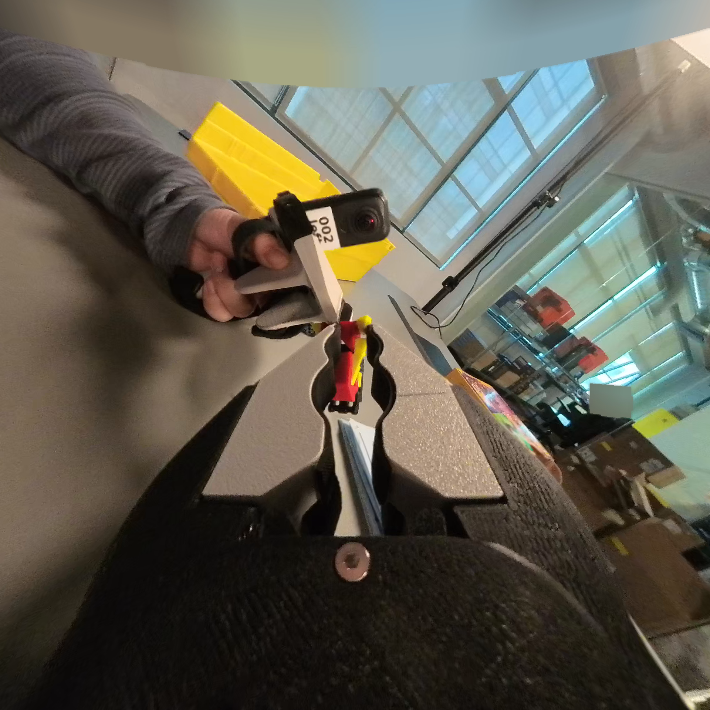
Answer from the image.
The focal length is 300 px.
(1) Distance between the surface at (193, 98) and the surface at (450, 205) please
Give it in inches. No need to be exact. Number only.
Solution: 94
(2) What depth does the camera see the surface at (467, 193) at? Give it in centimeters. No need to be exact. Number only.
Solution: 309
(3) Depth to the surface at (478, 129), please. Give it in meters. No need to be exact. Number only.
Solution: 2.73
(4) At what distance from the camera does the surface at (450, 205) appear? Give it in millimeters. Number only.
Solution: 3131
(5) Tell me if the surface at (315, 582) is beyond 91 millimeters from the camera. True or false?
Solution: false
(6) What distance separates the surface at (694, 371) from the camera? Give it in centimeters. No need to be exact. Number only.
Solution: 479
